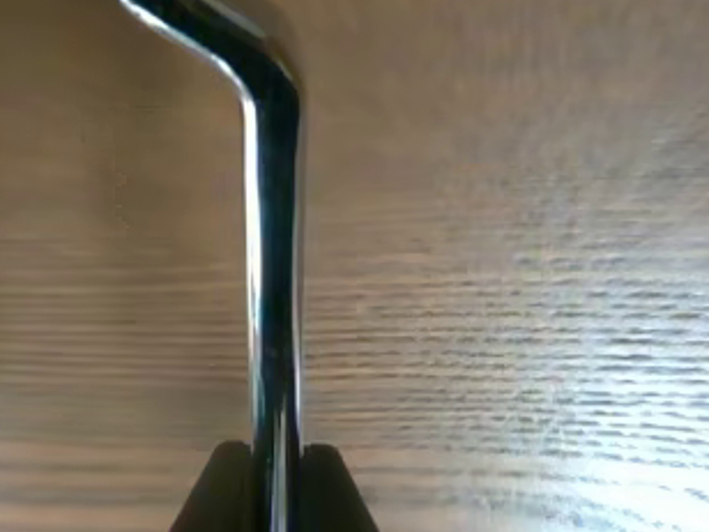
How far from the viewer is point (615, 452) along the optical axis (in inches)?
6.69

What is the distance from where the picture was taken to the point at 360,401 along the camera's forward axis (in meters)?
0.17

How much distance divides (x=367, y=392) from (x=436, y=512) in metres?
0.04

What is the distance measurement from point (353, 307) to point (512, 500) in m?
0.06

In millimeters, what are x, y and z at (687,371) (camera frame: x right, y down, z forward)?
(67, 21, 161)

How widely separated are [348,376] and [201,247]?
4.3 centimetres

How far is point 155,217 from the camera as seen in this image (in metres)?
0.15

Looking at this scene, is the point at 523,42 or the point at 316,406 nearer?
the point at 523,42

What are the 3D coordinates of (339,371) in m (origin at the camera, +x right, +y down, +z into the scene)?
(-0.004, 0.023, 0.165)

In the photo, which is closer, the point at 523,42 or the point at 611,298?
the point at 523,42

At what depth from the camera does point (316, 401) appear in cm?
16.8

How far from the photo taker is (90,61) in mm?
138

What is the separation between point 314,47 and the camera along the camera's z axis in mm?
136

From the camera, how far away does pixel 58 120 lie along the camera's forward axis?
143mm

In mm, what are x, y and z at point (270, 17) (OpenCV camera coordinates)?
(-16, -46, 134)

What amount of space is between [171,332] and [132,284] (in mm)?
14

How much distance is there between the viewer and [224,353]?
0.16 m

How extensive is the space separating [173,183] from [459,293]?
0.204 feet

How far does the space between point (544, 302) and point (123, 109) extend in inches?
3.65

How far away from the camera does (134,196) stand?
14.9cm
